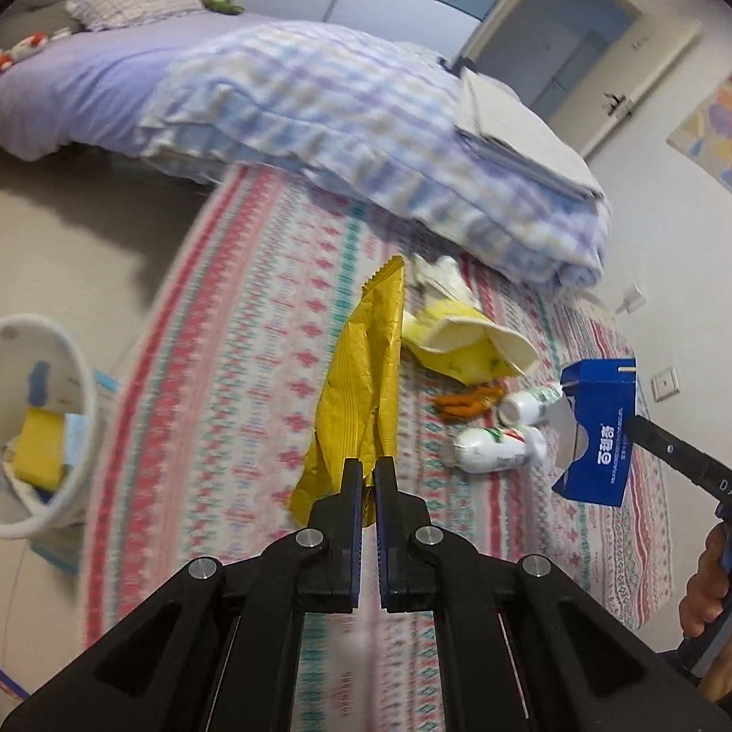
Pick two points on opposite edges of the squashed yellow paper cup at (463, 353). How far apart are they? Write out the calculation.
True span ≈ 6.2 cm
Edges: (451, 378), (483, 314)
Span in the image = sqrt((483 - 451)^2 + (378 - 314)^2) = 72 px
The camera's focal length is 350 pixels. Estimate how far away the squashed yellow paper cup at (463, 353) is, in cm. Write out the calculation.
Distance from the camera = focal length * true span / span in the image = 350 * 6.2 / 72 = 30.1 cm
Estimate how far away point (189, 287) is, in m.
0.237
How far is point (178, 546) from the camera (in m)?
0.160
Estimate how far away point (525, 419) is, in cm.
29.8
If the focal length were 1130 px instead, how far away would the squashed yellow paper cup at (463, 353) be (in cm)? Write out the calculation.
Distance from the camera = focal length * true span / span in the image = 1130 * 6.2 / 72 = 97.3 cm
